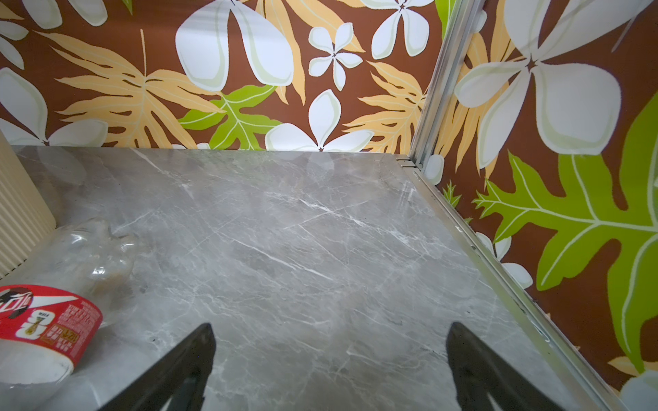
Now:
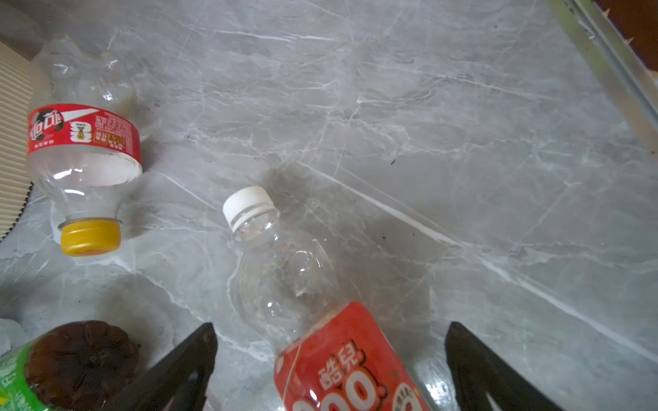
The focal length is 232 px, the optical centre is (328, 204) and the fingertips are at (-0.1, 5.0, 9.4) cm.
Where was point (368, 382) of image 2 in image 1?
out of view
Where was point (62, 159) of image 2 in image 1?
out of view
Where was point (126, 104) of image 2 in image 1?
[111, 280]
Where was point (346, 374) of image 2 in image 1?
out of view
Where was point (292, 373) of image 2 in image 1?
out of view
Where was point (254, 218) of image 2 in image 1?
out of view
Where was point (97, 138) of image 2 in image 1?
[49, 334]
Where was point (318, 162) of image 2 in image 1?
out of view
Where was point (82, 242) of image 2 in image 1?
out of view
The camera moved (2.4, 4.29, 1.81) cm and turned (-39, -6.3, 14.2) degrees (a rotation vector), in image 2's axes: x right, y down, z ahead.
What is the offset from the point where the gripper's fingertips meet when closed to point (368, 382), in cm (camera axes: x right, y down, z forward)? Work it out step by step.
In image 1: out of view, so can't triangulate
Depth ≈ 10.3 cm
Right of the camera ≈ 1.8 cm
Down from the camera ≈ 7.4 cm
From the fingertips = (right, down, depth) − fingertips = (1.8, 7.4, 10.3) − (-0.1, 5.0, 9.4) = (1.9, 2.4, 0.9) cm
Is that point where the fingertips would close? no
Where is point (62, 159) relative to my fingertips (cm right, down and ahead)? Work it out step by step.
In image 1: out of view, so can't triangulate
Depth ≈ 16.1 cm
Right of the camera ≈ -18.5 cm
Down from the camera ≈ -2.9 cm
From the fingertips = (right, down, depth) − fingertips = (-18.5, -2.9, 16.1) − (-0.1, 5.0, 9.4) = (-18.4, -7.9, 6.7) cm
Is that point where the fingertips would close? no
